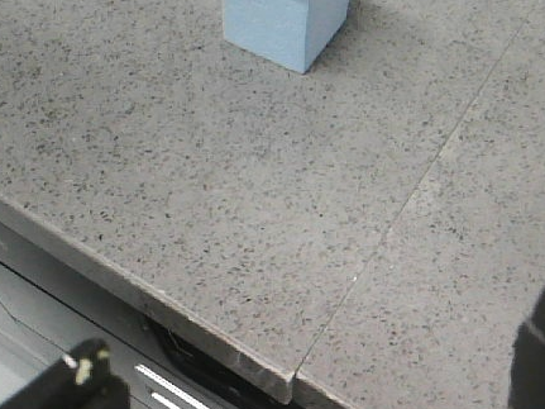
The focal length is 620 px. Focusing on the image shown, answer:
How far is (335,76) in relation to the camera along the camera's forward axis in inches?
15.44

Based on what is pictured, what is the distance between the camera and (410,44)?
1.346 ft

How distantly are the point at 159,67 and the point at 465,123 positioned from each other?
7.53 inches

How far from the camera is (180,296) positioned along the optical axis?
1.002ft

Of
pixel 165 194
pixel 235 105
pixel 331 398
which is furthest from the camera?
pixel 235 105

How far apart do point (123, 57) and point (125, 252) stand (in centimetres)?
14.1

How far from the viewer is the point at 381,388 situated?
0.923ft

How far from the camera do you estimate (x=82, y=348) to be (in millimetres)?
109

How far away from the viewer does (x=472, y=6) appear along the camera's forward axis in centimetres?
43.3

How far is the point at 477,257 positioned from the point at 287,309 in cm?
10.4

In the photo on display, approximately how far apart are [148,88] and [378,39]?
0.154 metres

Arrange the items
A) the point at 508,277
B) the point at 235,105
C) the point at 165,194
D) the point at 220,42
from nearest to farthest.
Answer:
1. the point at 508,277
2. the point at 165,194
3. the point at 235,105
4. the point at 220,42

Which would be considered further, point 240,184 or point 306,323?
point 240,184

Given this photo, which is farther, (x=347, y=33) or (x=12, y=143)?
(x=347, y=33)

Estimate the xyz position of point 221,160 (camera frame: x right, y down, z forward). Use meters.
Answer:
(-0.029, -0.025, 0.354)

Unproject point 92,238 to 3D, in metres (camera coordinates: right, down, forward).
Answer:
(-0.091, 0.017, 0.322)

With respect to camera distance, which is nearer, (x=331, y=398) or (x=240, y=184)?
(x=331, y=398)

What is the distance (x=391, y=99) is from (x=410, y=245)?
104mm

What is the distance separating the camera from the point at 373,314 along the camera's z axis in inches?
11.89

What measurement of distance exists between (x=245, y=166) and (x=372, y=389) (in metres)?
0.140

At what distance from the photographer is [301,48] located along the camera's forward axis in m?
0.375

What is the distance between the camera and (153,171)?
348mm

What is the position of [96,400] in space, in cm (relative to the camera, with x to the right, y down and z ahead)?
(-2.8, 3.2, 10.3)
